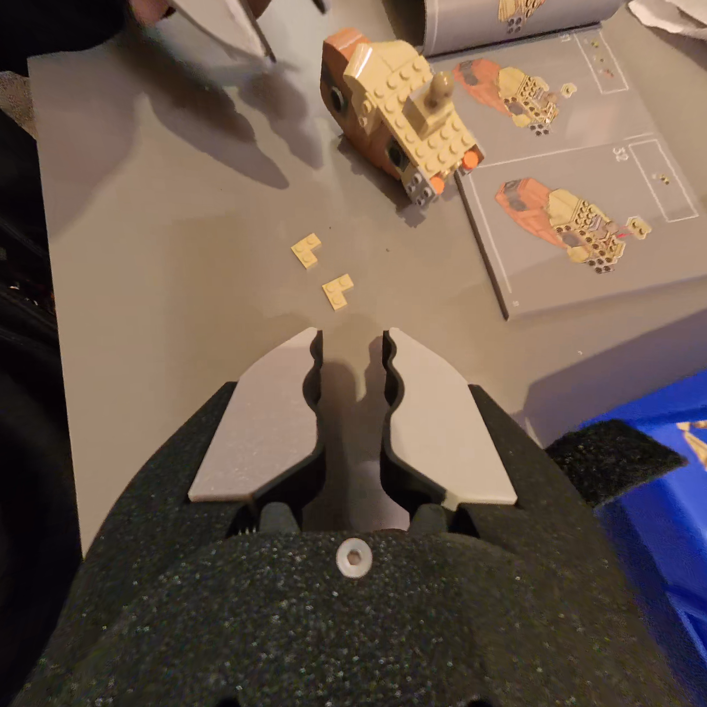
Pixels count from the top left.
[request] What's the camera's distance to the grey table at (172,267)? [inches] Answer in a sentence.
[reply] The estimated depth of the grey table at (172,267) from the camera is 6.8 inches.
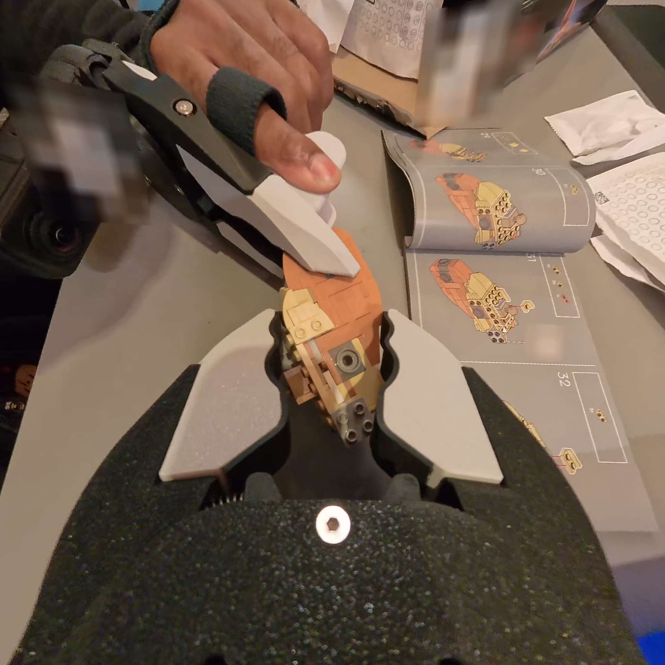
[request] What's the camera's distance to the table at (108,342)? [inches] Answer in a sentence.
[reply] The estimated depth of the table at (108,342) from the camera is 7.4 inches.
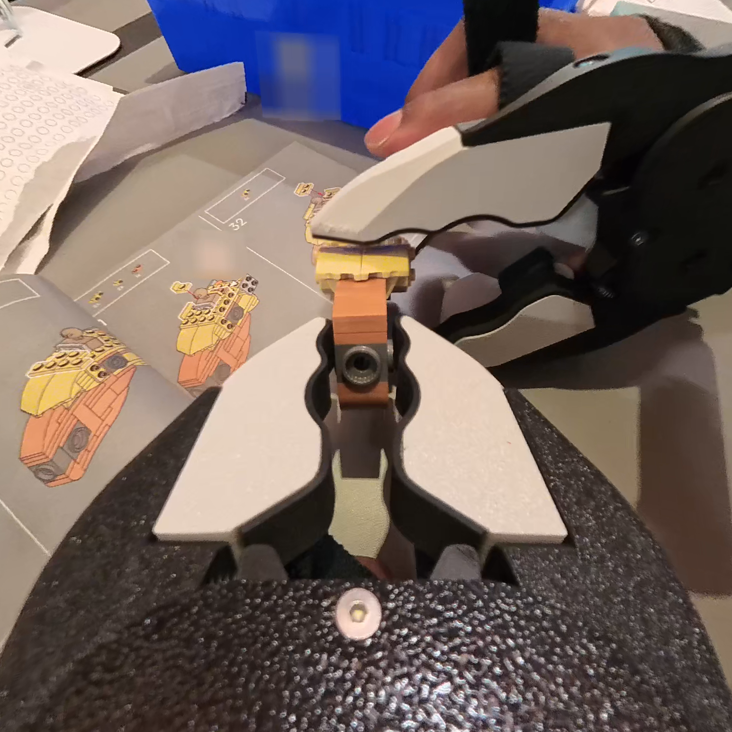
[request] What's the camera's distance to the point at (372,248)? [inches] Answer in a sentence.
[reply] The estimated depth of the point at (372,248) from the camera is 5.2 inches.
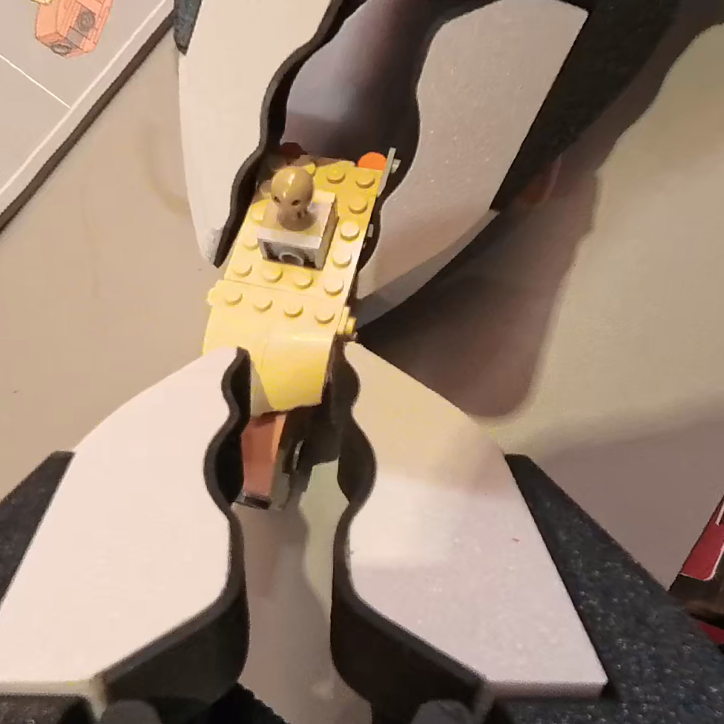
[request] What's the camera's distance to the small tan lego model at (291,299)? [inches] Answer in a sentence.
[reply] The estimated depth of the small tan lego model at (291,299) from the camera is 5.8 inches.
